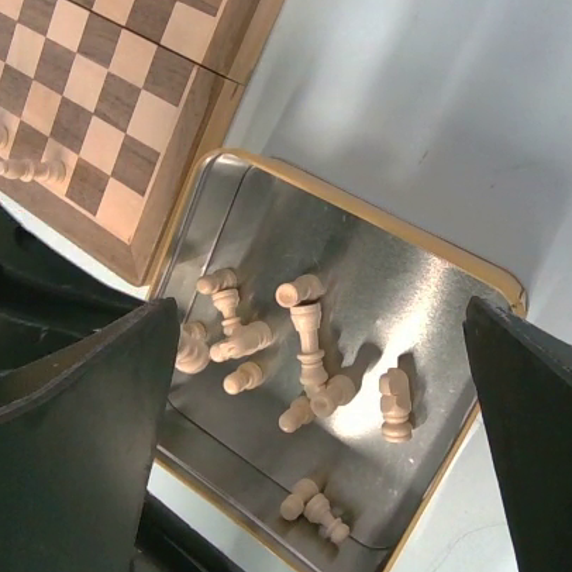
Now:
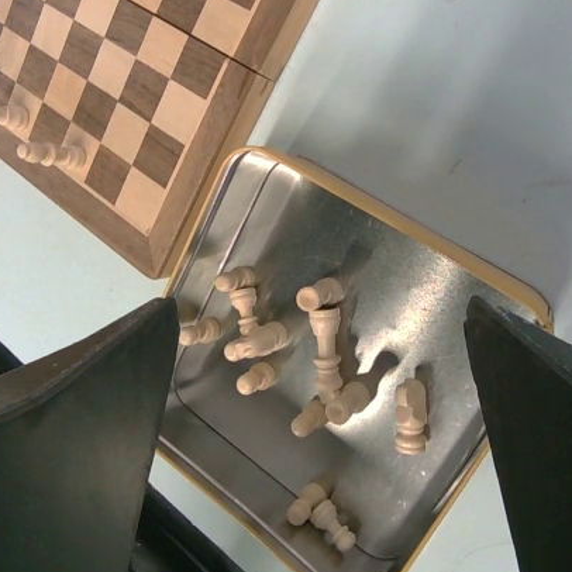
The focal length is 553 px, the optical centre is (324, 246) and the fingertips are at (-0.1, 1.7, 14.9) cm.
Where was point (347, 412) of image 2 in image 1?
[332, 404]
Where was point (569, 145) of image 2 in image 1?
[532, 129]
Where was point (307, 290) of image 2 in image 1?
[286, 286]
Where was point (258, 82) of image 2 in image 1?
[228, 86]
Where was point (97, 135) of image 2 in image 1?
[75, 149]
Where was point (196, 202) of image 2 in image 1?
[174, 207]
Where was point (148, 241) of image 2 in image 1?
[130, 249]
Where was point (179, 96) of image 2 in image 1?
[152, 105]
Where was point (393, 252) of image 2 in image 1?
[369, 245]
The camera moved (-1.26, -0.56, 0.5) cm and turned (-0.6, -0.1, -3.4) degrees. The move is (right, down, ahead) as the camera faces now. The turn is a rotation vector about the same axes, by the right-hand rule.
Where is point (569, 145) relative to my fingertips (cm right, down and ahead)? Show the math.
Match in image 1: (532, 129)
Lens distortion: small
Corrected for the turn = (532, 129) rotated by (0.6, 0.1, 3.4) degrees = (540, 135)
Shift in x = 540 - 569 = -29 px
Pixels from centre = 540 - 324 = 216 px
Depth = (focal length * move right - pixels from centre * move ahead) / shift = (553 * (-1.26) - 216 * 0.5) / (-29) = (-696.78 - 108) / (-29) = -804.78 / (-29) = 27.8 cm
Right of the camera = (x - centre x) * depth / focal length = (569 - 324) * 27.8 / 553 = 12.3 cm
Down from the camera = (y - centre y) * depth / focal length = (145 - 246) * 27.8 / 553 = -5.1 cm
From the fingertips = (right, down, depth) - fingertips = (12.3, -5.1, 27.8) - (-0.1, 1.7, 14.9) = (12.4, -6.8, 12.9) cm
Between the fingers? no
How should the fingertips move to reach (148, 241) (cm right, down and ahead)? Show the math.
Match in image 1: (130, 249)
Lens distortion: small
Corrected for the turn = (130, 249) rotated by (0.6, 0.1, 3.4) degrees = (131, 232)
Shift in x = 131 - 148 = -17 px
Pixels from centre = 131 - 324 = -193 px
Depth = (focal length * move right - pixels from centre * move ahead) / shift = (553 * (-1.26) - (-193) * 0.5) / (-17) = (-696.78 - (-96.5)) / (-17) = -600.28 / (-17) = 35.3 cm
Right of the camera = (x - centre x) * depth / focal length = (148 - 324) * 35.3 / 553 = -11.2 cm
Down from the camera = (y - centre y) * depth / focal length = (241 - 246) * 35.3 / 553 = -0.3 cm
From the fingertips = (right, down, depth) - fingertips = (-11.2, -0.3, 35.3) - (-0.1, 1.7, 14.9) = (-11.1, -2.0, 20.4) cm
Between the fingers? no
